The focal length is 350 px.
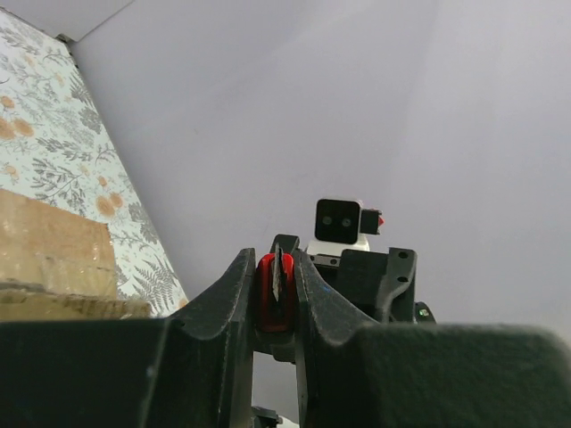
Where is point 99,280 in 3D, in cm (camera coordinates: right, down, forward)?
(-9.6, 3.4, 18.6)

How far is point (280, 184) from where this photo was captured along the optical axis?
0.69 meters

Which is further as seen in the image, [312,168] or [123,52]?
[123,52]

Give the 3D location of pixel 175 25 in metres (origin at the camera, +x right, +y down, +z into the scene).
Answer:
(-0.210, -0.391, 0.706)

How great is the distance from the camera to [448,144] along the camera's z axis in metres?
0.63

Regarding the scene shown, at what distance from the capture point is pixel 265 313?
119mm

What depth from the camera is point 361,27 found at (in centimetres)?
64.6

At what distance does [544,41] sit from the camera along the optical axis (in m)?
0.59

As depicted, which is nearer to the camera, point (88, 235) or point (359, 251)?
point (88, 235)

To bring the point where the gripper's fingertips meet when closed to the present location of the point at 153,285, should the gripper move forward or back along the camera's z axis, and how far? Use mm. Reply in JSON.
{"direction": "forward", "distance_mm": 456}

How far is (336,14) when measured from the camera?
2.142 feet

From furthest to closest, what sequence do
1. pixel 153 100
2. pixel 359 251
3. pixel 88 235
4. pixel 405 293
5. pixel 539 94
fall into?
pixel 153 100
pixel 539 94
pixel 359 251
pixel 405 293
pixel 88 235

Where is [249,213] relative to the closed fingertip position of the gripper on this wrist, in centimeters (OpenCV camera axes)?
(-5.7, -2.5, 55.8)

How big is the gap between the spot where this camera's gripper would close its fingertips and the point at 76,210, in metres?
0.47

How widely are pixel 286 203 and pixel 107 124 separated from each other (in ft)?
1.38

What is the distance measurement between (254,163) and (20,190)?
1.275 ft

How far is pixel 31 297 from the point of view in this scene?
12.7 cm

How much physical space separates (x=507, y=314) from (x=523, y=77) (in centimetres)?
42.5

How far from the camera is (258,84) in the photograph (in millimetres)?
687

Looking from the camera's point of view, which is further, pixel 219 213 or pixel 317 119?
pixel 219 213

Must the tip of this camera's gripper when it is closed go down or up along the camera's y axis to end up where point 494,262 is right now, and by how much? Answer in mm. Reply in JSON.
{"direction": "down", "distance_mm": 65}

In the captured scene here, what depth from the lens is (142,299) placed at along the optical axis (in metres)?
0.56

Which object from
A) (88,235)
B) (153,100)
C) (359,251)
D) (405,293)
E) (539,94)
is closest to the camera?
(88,235)

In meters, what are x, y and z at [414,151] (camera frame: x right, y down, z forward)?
(0.251, -0.122, 0.643)

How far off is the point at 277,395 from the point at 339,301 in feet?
2.42

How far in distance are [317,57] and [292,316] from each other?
64.6 cm

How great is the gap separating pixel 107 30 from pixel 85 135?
0.27m
